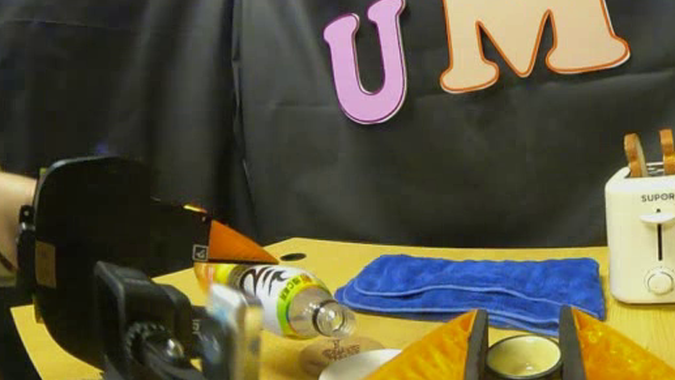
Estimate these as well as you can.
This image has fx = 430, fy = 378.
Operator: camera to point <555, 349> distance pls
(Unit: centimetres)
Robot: 11.4 cm
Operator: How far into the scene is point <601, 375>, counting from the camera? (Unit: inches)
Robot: 3.3 in
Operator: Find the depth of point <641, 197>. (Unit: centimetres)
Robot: 34.9 cm
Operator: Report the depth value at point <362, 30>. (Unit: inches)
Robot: 38.4 in
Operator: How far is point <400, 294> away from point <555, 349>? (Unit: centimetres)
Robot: 43.7 cm
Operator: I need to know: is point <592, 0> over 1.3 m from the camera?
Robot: No
